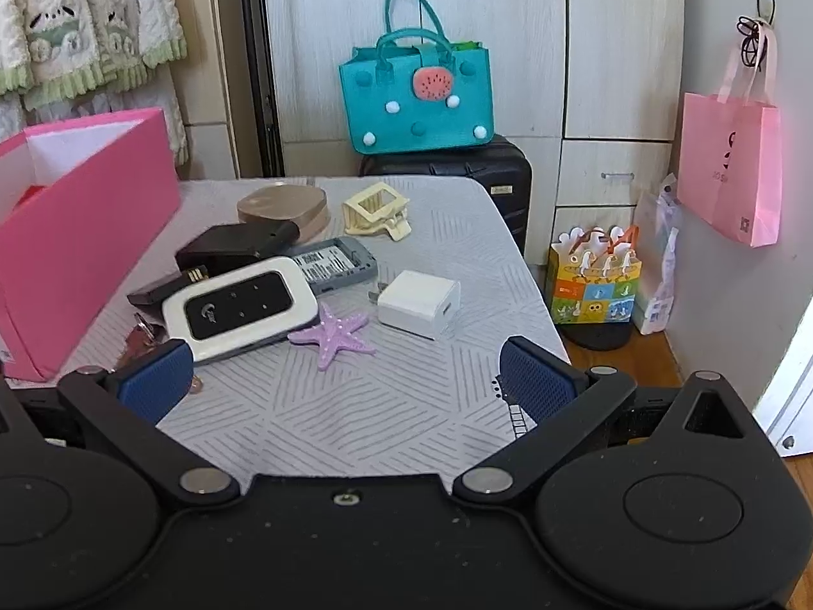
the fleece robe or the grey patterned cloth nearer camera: the grey patterned cloth
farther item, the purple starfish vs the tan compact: the tan compact
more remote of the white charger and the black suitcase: the black suitcase
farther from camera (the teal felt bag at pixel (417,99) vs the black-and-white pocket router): the teal felt bag
